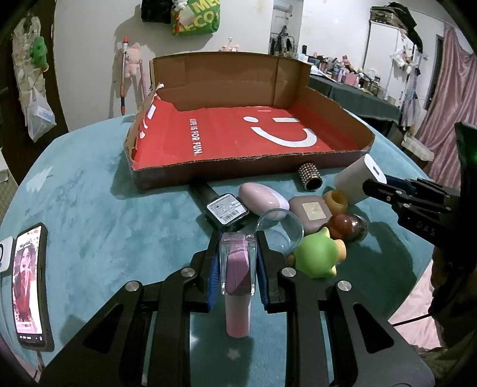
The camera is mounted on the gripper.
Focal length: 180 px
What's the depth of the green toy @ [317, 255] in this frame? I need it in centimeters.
13.1 centimeters

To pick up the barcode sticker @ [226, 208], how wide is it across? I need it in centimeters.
2.8 centimeters

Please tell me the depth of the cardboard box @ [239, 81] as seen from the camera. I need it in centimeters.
37.2 centimeters

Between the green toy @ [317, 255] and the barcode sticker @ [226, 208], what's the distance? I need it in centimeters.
9.2 centimeters

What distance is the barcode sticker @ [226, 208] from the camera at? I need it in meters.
0.173 meters

